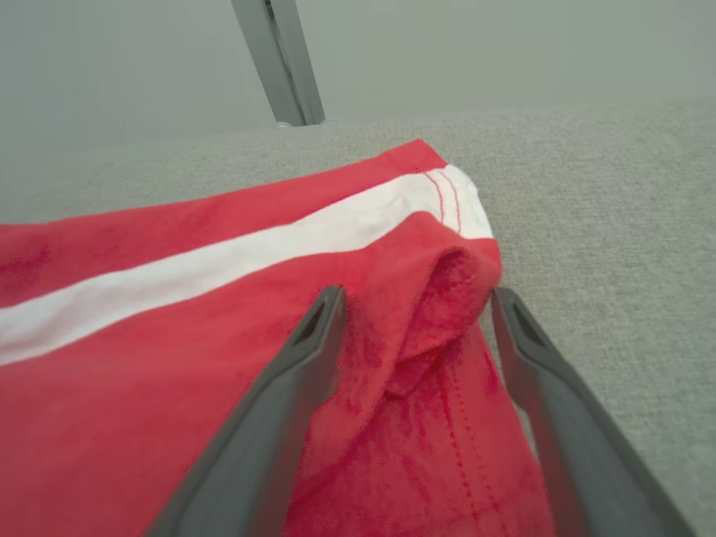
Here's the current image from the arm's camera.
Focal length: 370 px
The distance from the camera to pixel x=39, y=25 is 499 mm.
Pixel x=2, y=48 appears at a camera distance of 525 mm.
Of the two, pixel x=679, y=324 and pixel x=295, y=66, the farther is pixel x=295, y=66.
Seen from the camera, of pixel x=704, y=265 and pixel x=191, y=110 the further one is pixel x=191, y=110.
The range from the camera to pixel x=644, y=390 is 96 mm.
